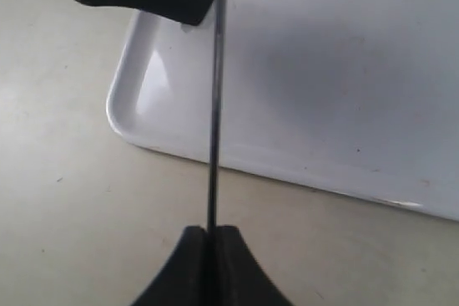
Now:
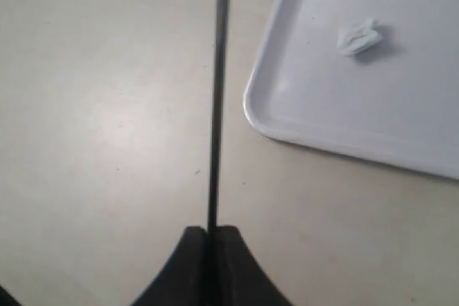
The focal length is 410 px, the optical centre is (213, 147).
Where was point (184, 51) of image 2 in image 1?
[42, 49]
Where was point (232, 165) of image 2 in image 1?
[96, 172]
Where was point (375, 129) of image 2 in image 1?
[229, 136]
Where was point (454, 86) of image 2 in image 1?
[294, 98]
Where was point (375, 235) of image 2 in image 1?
hidden
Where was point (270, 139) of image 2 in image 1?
[134, 146]
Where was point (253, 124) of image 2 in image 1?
[116, 130]
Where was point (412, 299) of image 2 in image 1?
hidden
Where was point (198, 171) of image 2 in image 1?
[60, 180]
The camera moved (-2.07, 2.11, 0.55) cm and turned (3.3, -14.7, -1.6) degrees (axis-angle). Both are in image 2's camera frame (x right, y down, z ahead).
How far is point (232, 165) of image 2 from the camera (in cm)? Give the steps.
Match in image 1: (96, 172)
Lens distortion: small
With the camera's turn undone = (96, 172) rotated by (-3.3, 14.7, 1.6) degrees = (203, 193)
Parallax in x = 203 - 232 = -29 px
Pixels from centre = 203 - 213 = -10 px
Depth = (focal length * move right - pixels from centre * move ahead) / parallax = (410 * (-2.07) - (-10) * 0.55) / (-29) = (-848.7 - (-5.5)) / (-29) = -843.2 / (-29) = 29.1 cm
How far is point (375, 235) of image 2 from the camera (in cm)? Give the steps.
Match in image 1: hidden, so can't triangulate
Estimated depth: about 24.2 cm
